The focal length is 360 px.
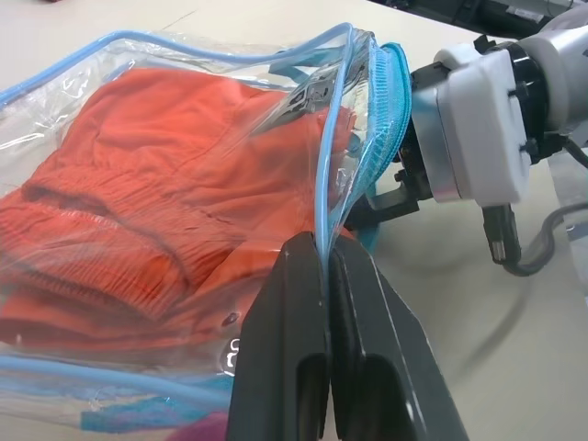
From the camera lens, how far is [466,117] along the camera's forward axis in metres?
0.134

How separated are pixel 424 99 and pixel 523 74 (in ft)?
0.167

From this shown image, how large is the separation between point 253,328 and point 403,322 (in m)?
0.026

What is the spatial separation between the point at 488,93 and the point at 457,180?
0.112 feet

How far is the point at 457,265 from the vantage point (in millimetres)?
217

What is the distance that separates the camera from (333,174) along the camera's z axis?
9.9cm

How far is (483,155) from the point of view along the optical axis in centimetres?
13.5

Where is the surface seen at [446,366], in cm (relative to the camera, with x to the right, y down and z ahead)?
(7.8, 7.3, 18.3)

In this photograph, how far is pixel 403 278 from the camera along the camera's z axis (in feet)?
0.675

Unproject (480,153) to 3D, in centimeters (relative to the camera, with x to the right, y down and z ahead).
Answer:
(7.0, -2.6, 13.6)

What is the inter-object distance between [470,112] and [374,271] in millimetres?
92

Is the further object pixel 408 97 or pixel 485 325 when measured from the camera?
pixel 485 325

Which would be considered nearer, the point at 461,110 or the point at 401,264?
the point at 461,110

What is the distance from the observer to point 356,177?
101mm

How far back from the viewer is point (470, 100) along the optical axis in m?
0.132

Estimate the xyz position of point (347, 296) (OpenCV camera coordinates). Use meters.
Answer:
(0.010, 0.014, 0.068)

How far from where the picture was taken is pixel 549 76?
0.153m

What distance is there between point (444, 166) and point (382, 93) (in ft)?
0.143

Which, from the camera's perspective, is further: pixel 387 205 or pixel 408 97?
pixel 387 205

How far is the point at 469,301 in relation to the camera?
0.675ft

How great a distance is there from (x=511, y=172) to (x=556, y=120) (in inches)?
1.88
